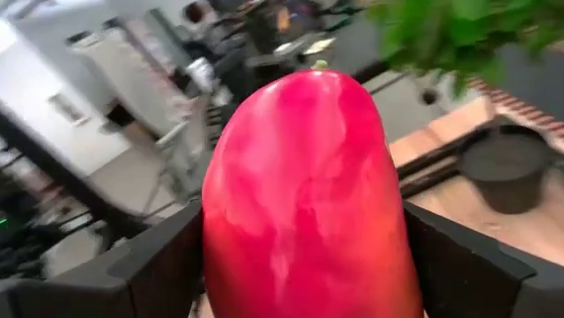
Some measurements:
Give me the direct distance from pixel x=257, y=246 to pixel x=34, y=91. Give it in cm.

490.4 centimeters

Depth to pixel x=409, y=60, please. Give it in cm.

34.1 centimeters

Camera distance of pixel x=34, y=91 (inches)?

150.5 inches

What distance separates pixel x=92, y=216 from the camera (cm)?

56.4 centimeters

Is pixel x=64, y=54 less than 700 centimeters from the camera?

yes

